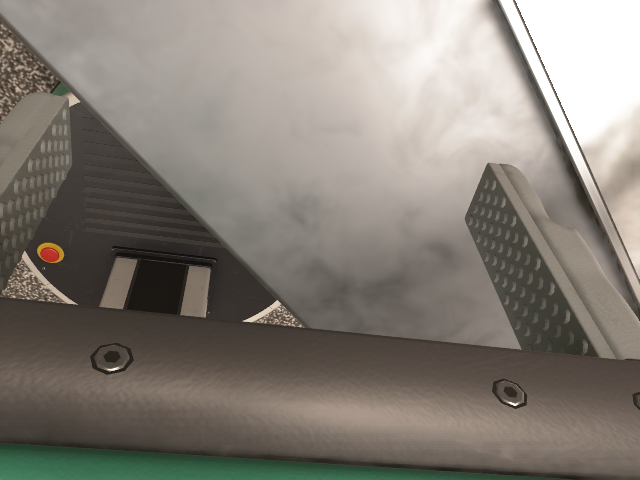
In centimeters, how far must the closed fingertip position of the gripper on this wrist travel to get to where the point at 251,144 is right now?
35.3

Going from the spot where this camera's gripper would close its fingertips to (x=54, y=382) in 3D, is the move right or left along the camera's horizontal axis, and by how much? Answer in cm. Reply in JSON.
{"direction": "left", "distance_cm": 2.0}

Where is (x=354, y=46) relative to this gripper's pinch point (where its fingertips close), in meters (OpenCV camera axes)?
(0.037, -0.129, 0.299)

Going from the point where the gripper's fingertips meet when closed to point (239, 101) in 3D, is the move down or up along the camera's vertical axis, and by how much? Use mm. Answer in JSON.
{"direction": "up", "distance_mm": 91}

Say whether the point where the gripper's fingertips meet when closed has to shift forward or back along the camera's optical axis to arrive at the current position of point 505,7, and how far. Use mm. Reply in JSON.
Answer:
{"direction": "forward", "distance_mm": 257}

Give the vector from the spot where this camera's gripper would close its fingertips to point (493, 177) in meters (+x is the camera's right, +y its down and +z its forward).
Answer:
(0.057, 0.004, -0.002)

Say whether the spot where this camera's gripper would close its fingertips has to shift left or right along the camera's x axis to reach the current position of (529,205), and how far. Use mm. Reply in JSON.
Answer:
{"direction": "right", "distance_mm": 62}

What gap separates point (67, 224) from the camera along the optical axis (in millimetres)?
1082

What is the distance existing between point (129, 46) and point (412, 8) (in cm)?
21.6

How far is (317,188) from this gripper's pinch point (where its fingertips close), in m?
0.376

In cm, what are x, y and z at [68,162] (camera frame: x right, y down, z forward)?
(-6.4, -2.0, 15.3)

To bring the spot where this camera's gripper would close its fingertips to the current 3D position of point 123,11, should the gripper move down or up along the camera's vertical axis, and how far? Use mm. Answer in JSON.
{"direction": "up", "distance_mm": 146}

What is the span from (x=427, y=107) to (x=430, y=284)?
0.198m

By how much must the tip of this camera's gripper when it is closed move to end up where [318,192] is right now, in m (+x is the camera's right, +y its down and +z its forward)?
(0.008, -0.022, 0.377)

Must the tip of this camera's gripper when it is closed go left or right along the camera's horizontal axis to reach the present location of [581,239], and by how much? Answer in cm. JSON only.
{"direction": "right", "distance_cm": 7.1}

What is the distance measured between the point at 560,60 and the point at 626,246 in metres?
0.215

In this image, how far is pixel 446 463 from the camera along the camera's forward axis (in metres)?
0.069

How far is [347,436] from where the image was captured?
68mm

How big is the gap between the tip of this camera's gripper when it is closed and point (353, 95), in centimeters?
33.9

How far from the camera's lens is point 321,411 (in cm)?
7.0
